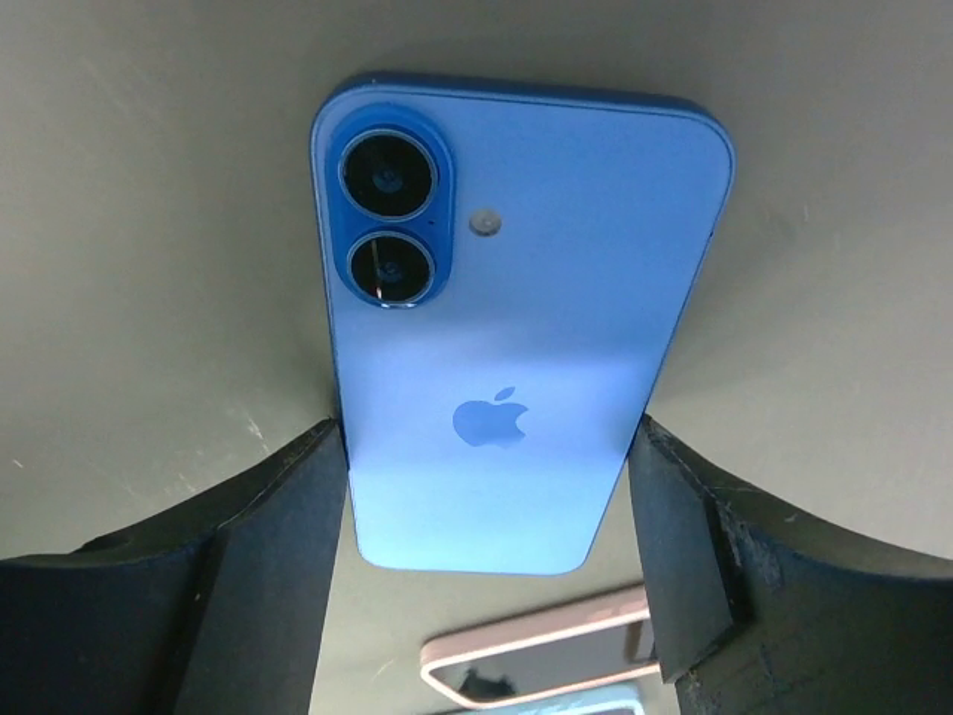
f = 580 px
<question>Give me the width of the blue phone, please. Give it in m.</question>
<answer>0.070</answer>
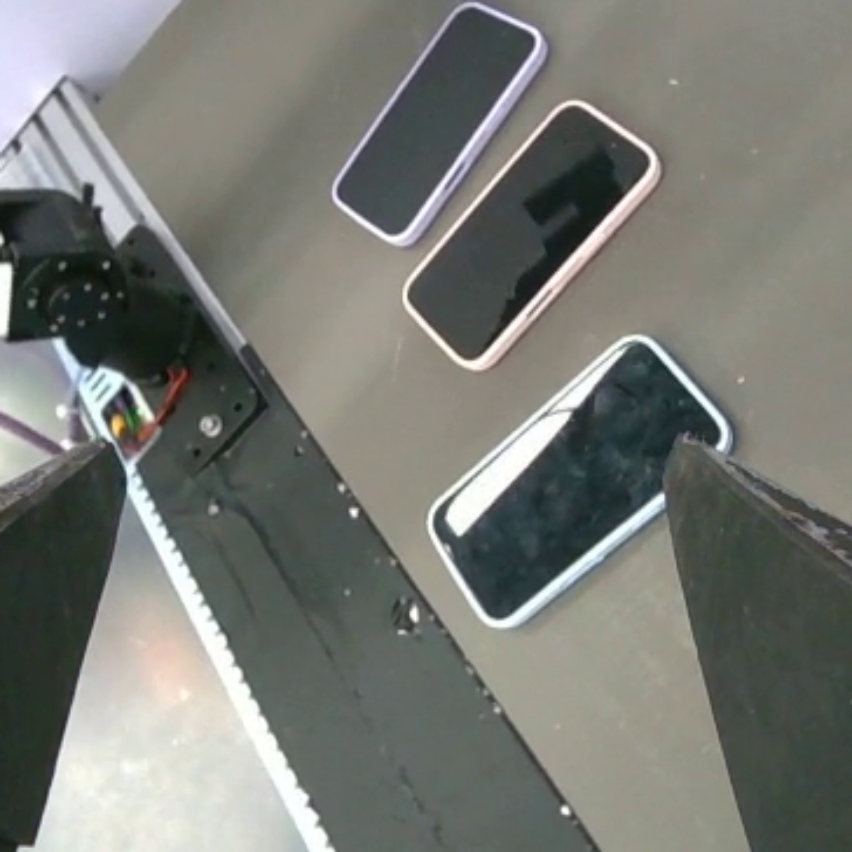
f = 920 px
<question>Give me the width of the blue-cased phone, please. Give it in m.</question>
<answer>0.078</answer>
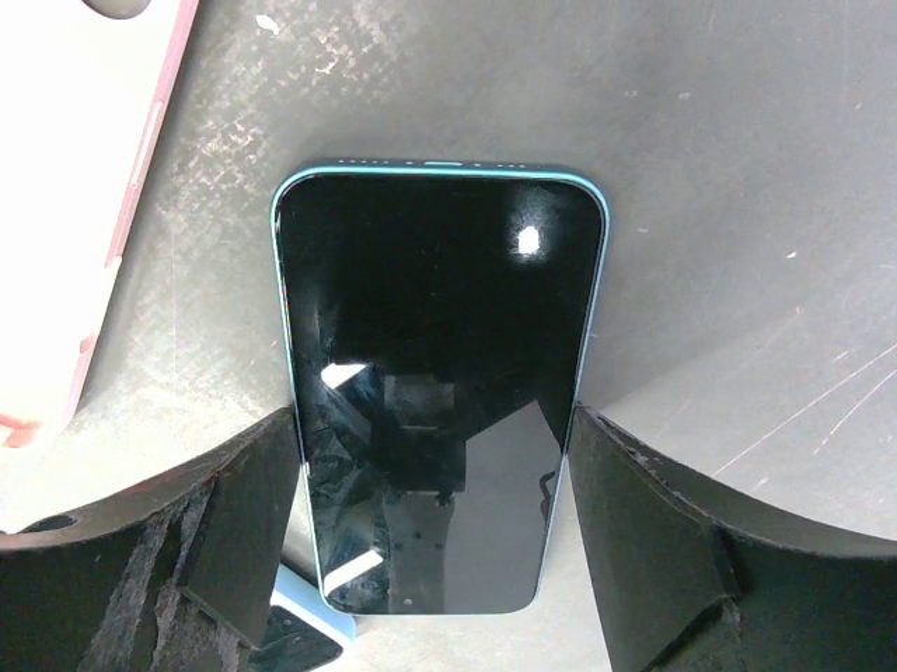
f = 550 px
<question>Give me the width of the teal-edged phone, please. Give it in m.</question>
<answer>0.073</answer>
